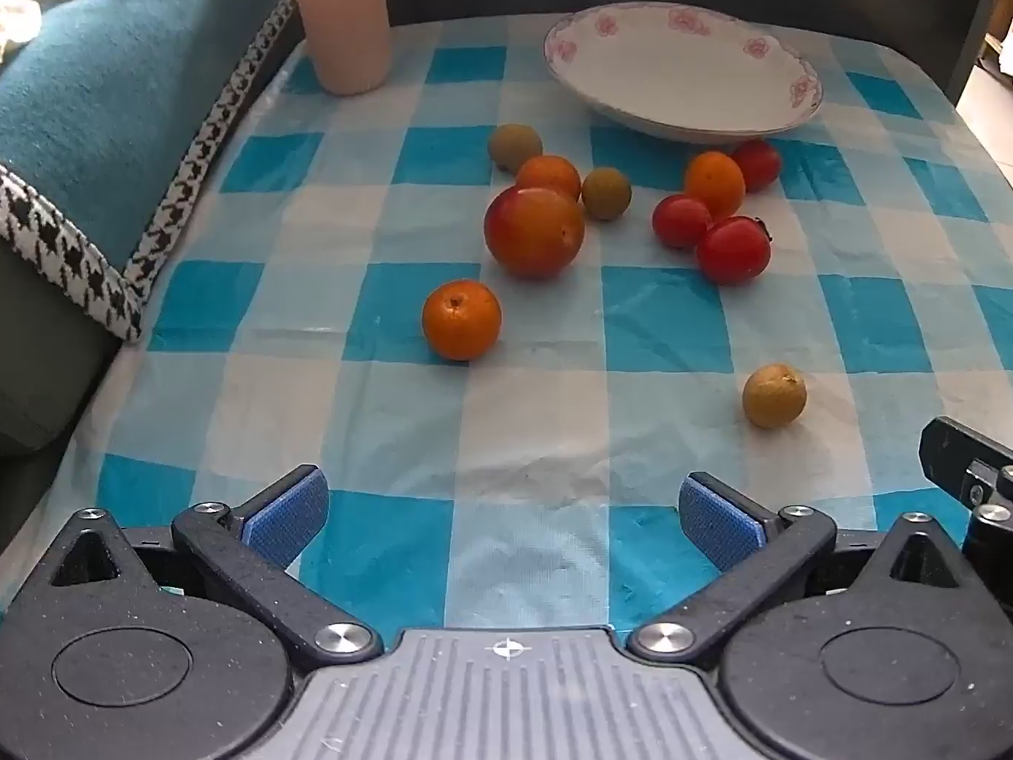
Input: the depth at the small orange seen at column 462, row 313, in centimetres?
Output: 21.3
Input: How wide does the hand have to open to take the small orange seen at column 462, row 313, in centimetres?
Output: 3.2
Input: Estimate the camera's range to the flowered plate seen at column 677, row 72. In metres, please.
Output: 0.335
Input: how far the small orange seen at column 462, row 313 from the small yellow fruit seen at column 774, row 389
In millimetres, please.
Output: 125
